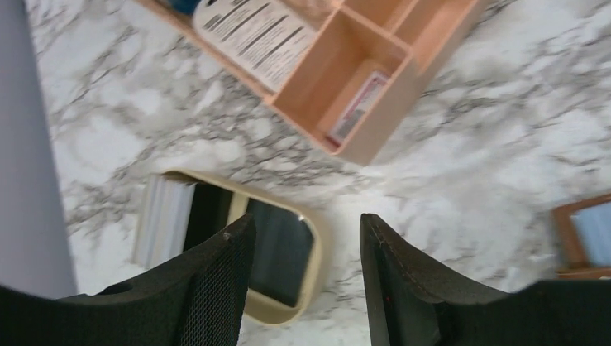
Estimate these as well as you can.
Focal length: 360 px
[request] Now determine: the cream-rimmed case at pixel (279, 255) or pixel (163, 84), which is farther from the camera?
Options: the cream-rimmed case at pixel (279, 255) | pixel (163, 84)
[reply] pixel (163, 84)
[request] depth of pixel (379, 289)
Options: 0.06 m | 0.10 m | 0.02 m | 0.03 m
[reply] 0.10 m
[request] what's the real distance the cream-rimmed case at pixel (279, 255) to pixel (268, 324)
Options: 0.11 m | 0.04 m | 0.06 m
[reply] 0.06 m
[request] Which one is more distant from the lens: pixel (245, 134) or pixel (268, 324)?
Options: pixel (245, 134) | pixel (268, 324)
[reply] pixel (245, 134)
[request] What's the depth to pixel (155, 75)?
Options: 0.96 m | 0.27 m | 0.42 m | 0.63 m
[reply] 0.42 m
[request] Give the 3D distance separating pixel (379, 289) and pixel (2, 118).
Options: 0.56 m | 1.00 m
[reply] 0.56 m
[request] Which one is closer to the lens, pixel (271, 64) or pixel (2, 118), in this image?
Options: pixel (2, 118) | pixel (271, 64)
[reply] pixel (271, 64)
